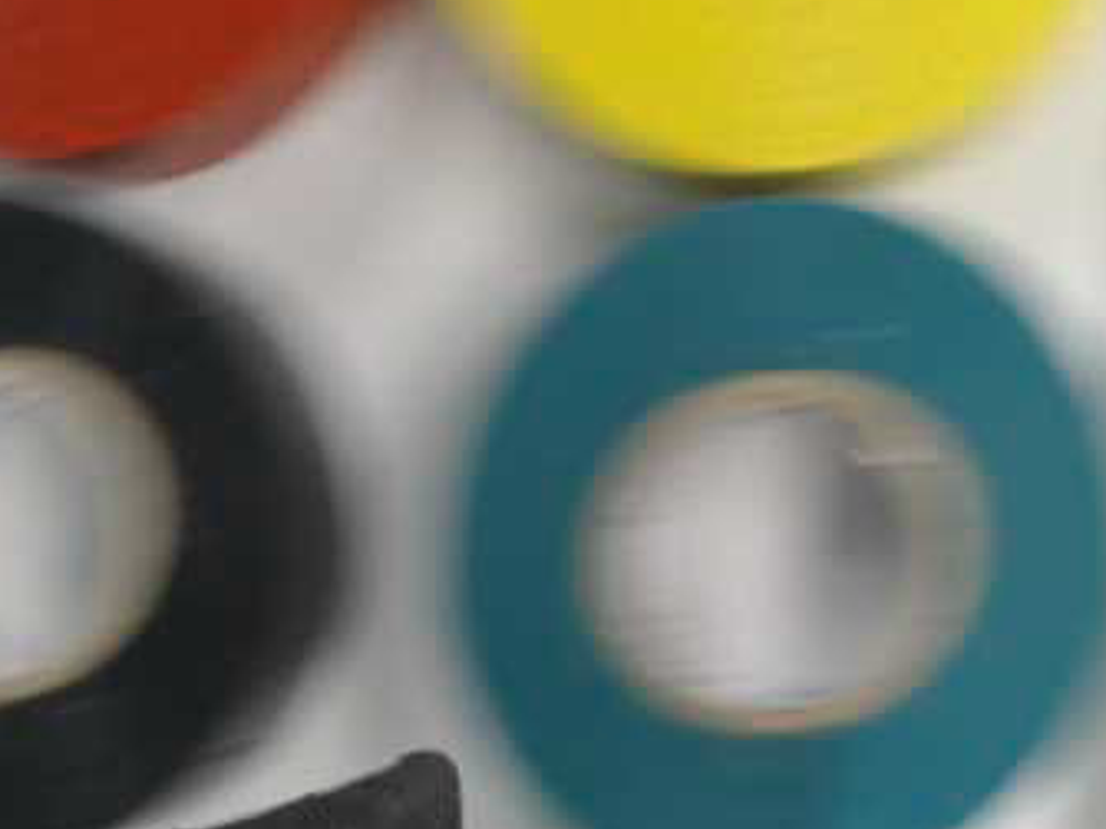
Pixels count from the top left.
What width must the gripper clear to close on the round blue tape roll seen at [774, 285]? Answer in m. 0.068 meters
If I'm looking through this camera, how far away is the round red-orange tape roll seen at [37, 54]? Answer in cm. 22.4 centimeters
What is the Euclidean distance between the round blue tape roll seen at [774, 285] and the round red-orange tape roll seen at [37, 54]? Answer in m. 0.084 meters
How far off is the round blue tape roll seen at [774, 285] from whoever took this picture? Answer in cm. 21.5 centimeters
